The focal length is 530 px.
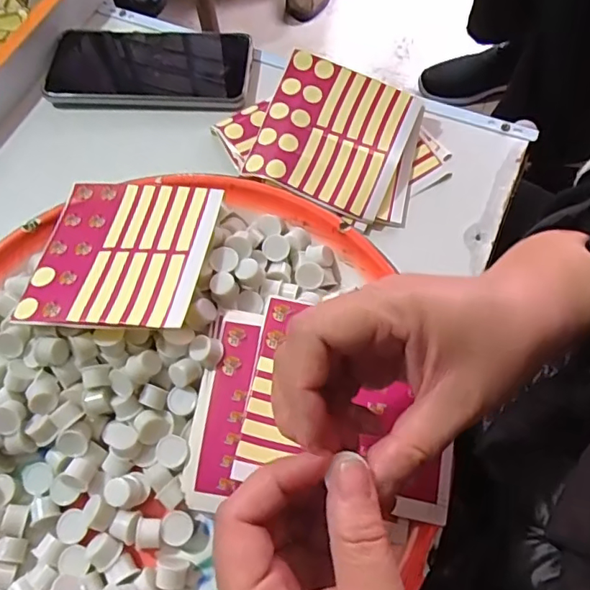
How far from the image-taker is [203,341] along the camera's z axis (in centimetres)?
29.5

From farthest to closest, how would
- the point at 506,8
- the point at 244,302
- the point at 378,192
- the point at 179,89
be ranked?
the point at 506,8
the point at 179,89
the point at 378,192
the point at 244,302

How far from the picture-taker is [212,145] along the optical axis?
0.43 metres

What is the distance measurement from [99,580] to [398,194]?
30.2 cm

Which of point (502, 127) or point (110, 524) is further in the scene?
point (502, 127)

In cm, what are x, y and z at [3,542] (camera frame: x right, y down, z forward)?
(-15.9, 13.6, 28.9)

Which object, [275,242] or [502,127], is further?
[502,127]

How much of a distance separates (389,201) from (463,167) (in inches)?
2.69

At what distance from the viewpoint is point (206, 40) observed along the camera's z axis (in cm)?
44.1

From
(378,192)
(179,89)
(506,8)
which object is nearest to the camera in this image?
(378,192)

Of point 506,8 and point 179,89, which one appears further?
point 506,8

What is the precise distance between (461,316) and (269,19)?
1129 millimetres

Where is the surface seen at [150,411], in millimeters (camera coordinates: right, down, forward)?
(-81, 66, 298)

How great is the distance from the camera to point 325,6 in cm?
112.9

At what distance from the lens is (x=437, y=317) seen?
19.7 cm

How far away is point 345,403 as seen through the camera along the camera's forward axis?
0.23 m

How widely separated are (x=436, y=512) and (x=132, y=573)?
16.2cm

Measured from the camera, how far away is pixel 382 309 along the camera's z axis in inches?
7.68

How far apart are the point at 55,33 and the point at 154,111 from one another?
11.9 centimetres

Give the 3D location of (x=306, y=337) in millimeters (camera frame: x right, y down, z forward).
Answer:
(4, 15, 189)

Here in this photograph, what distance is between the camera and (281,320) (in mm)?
307

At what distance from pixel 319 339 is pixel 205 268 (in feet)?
0.47

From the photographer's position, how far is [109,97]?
0.43m
